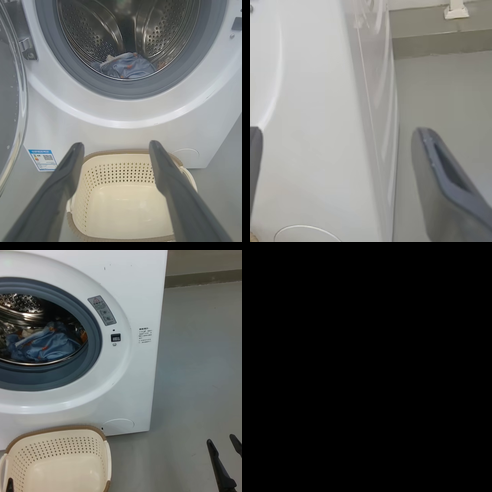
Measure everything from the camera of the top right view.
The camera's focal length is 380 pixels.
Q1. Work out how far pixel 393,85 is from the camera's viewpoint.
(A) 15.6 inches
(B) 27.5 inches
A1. (B) 27.5 inches

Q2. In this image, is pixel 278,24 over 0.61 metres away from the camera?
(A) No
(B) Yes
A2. (A) No

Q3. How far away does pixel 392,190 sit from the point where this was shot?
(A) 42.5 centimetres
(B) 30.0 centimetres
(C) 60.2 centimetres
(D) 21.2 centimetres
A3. (C) 60.2 centimetres

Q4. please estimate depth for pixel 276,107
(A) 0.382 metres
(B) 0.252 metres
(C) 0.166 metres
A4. (A) 0.382 metres

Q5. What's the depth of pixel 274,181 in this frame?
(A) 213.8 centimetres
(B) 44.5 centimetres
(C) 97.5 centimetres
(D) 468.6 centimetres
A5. (B) 44.5 centimetres

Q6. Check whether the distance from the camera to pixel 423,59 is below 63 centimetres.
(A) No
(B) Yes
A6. (A) No

